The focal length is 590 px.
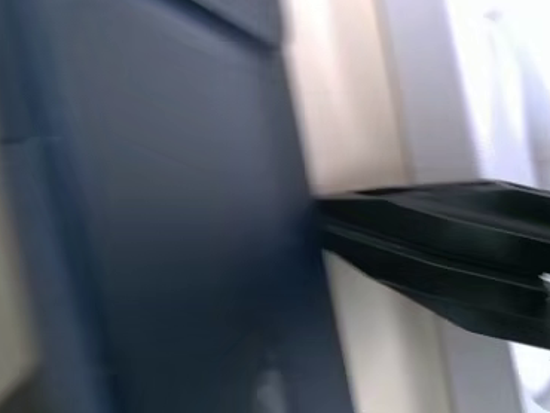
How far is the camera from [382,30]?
17.4cm

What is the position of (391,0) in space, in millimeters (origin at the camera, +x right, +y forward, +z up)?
(34, 174, 60)

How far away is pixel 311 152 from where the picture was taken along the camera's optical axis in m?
0.148

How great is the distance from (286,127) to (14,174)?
0.080 meters

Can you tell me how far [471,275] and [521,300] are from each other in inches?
0.47

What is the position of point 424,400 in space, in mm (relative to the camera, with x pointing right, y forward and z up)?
(45, 171, -59)

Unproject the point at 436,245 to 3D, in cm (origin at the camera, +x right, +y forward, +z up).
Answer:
(3.3, 11.9, -0.8)

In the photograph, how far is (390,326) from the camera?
16.5 cm

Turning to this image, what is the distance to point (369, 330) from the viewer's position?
0.158 metres

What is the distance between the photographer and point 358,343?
15.5cm

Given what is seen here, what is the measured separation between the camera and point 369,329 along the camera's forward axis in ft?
0.520

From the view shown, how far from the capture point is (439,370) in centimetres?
17.8

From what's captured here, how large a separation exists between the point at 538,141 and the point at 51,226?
7.38 inches

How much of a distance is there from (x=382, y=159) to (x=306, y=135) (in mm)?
30

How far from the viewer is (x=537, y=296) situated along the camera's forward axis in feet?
0.382

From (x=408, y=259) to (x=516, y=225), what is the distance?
0.023m

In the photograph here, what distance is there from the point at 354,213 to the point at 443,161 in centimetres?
5.3

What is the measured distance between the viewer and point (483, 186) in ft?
0.395
